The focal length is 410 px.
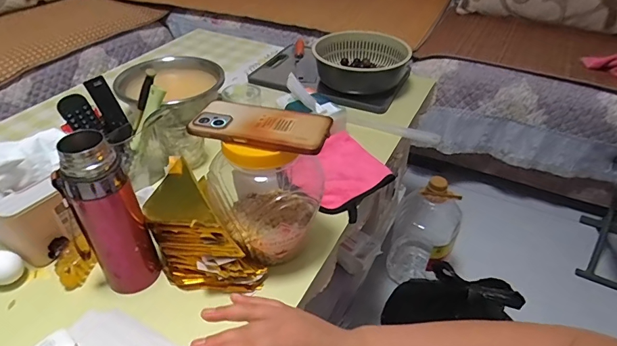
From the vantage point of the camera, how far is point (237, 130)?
0.47 metres

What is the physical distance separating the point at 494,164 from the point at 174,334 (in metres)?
1.20

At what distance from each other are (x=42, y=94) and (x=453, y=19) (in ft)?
4.65

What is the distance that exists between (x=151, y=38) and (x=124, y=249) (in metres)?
1.37

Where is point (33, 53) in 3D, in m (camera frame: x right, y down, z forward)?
(-0.928, -0.405, 1.367)

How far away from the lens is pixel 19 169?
0.54 meters

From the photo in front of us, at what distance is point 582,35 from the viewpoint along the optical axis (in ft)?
4.92

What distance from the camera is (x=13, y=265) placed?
1.734 feet

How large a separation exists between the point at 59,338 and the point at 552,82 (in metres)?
1.30

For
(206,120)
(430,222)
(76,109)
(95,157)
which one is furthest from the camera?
(430,222)

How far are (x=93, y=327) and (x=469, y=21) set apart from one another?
1476mm

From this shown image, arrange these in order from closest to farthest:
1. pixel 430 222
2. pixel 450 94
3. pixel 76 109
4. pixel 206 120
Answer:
pixel 206 120 < pixel 76 109 < pixel 430 222 < pixel 450 94

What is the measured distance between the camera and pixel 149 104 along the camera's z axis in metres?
0.64

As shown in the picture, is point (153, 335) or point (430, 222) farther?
point (430, 222)

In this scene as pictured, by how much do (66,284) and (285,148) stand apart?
1.136 feet

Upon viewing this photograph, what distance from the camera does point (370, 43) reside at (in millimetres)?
1028

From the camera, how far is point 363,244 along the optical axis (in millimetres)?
1019

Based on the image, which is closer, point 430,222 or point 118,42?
point 430,222

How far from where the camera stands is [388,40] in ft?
3.24

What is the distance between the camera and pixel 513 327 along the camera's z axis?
0.41 meters

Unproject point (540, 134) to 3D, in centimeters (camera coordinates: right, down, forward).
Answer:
(70.2, -11.8, 122.4)

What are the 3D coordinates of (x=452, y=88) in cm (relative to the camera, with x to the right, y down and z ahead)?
(44.6, -26.0, 125.0)

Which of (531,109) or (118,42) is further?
(118,42)
